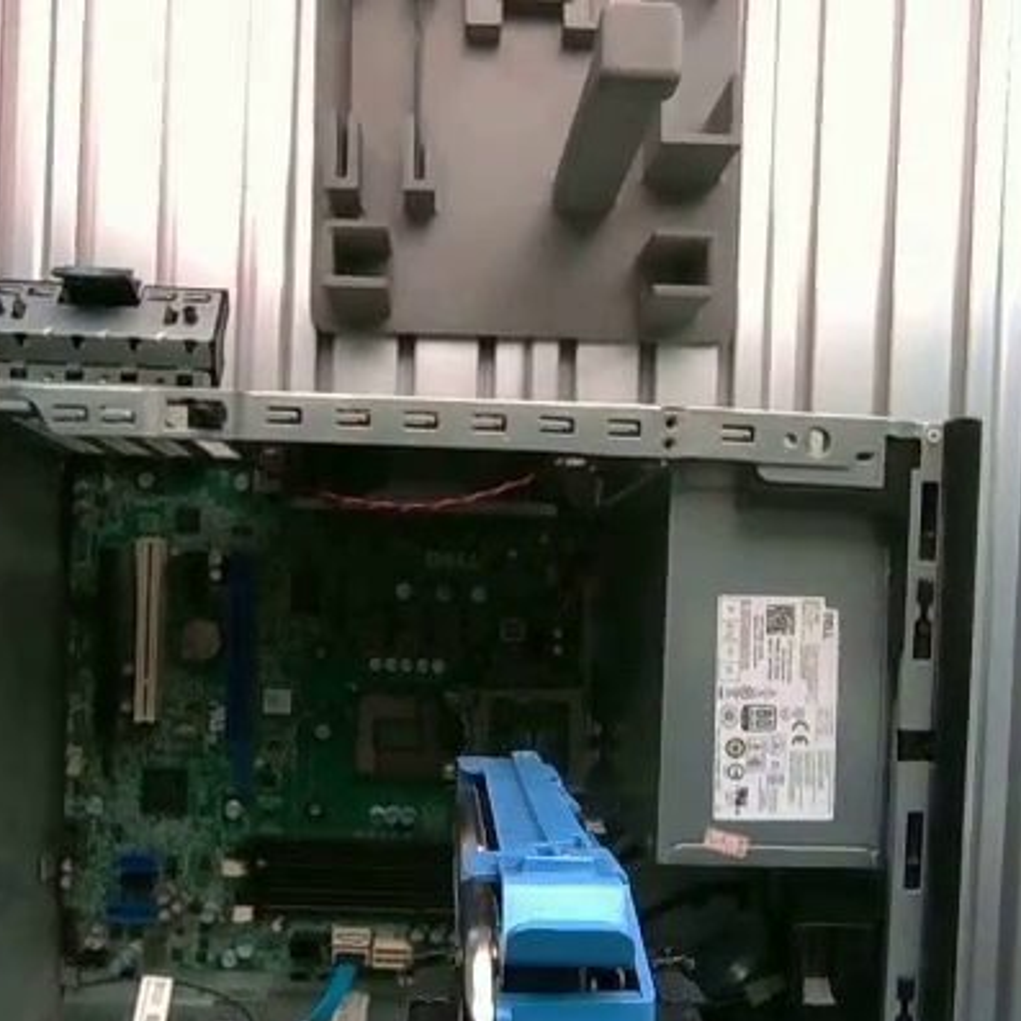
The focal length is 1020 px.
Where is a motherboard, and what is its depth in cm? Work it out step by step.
Position in the image: (289, 654)
Edges: (69, 712), (591, 725)
Apparent size = √((591 − 69)² + (725 − 712)²) = 522 px
Real size ≈ 24.6 cm
Depth = focal length × real size / apparent size = 1020 × 24.6 / 522 = 48.1 cm
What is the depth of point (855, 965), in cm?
35.6
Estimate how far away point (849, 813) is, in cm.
35.2
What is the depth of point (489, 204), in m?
0.49
